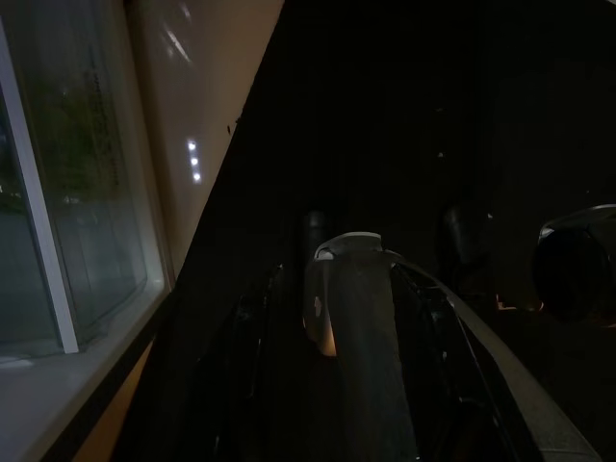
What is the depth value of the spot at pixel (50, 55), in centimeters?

38.9 cm

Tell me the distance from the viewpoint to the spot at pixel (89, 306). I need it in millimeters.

395 mm

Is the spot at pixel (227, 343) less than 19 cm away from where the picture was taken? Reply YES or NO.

YES

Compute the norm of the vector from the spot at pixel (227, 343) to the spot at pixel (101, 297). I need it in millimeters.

408 mm

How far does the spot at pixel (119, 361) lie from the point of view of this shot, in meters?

0.365 m

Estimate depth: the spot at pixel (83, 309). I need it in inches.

15.0 in

